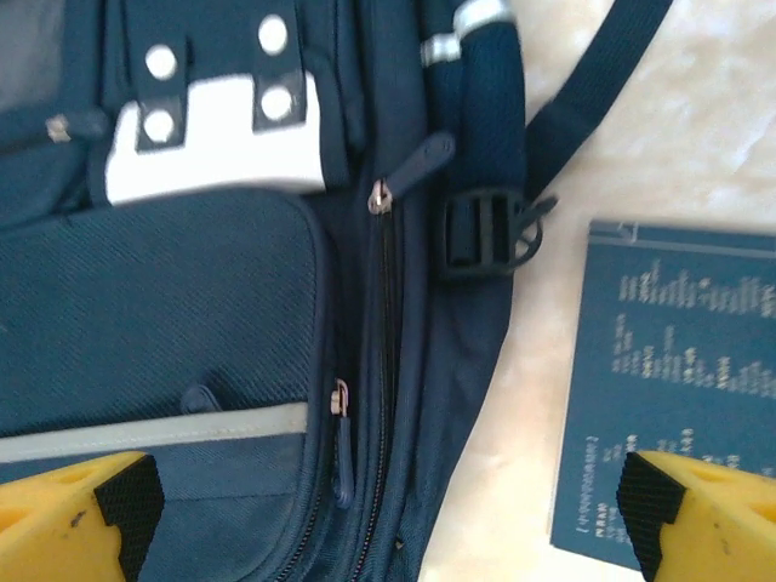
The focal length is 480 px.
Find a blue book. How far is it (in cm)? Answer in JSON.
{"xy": [674, 376], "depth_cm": 17.2}
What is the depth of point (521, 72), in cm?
19.3
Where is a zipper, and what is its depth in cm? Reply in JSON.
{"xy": [434, 152], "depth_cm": 17.7}
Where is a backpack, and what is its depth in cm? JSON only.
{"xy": [270, 203], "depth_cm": 19.0}
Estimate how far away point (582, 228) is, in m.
0.205
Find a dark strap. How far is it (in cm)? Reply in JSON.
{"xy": [572, 115], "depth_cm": 21.4}
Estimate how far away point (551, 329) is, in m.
0.198
